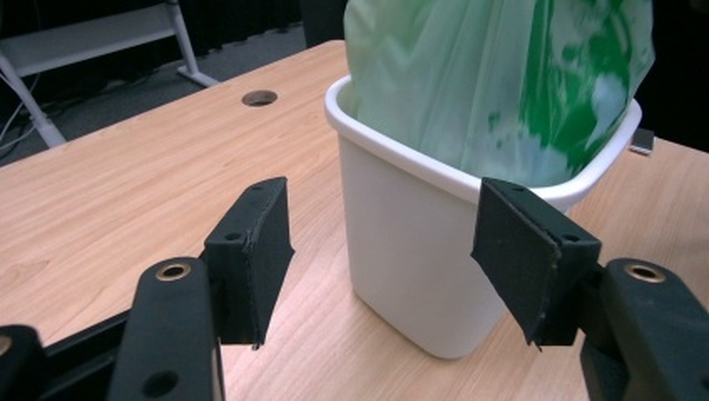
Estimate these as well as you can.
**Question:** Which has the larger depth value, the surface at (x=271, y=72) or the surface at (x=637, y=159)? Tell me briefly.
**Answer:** I think the surface at (x=271, y=72).

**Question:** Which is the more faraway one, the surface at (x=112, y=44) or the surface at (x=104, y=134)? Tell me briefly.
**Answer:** The surface at (x=112, y=44) is farther.

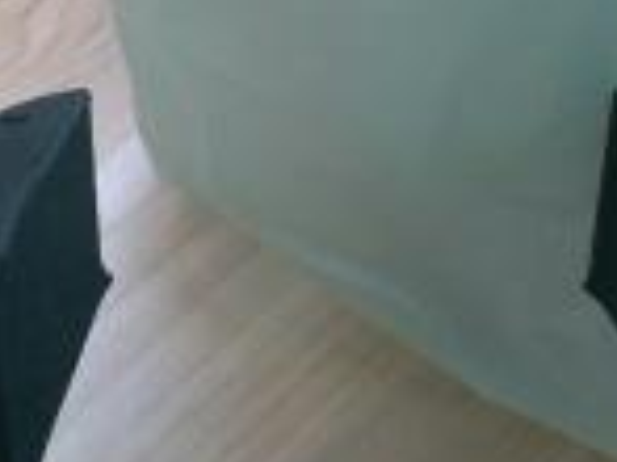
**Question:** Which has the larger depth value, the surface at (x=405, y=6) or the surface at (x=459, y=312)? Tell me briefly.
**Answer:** I think the surface at (x=459, y=312).

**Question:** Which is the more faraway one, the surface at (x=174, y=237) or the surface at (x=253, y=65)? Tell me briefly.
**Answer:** The surface at (x=174, y=237) is farther.

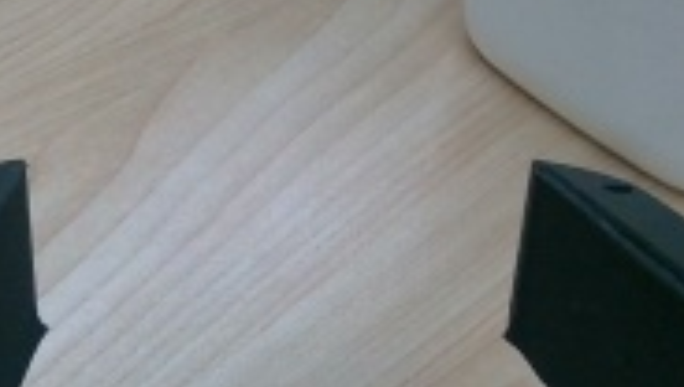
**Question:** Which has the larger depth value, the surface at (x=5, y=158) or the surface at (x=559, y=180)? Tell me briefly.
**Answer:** I think the surface at (x=5, y=158).

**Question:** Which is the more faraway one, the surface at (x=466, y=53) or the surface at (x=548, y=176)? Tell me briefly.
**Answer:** The surface at (x=466, y=53) is farther.

